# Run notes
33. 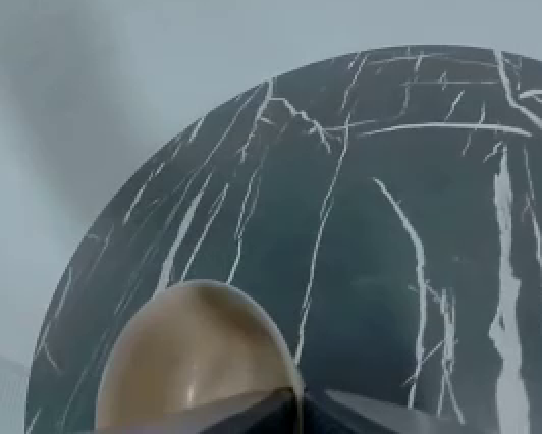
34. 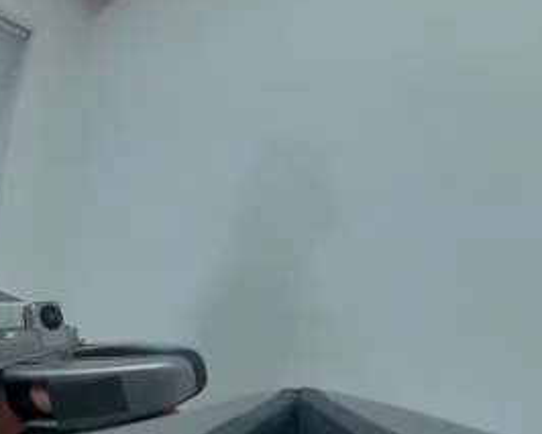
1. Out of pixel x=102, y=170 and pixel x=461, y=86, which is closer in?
pixel x=461, y=86
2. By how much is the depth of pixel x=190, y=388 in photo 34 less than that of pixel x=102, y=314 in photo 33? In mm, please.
202 mm
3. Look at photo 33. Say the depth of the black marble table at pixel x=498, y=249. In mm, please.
around 191 mm
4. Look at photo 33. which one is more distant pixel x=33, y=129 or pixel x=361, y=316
pixel x=33, y=129
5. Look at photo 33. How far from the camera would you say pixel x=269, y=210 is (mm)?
around 323 mm
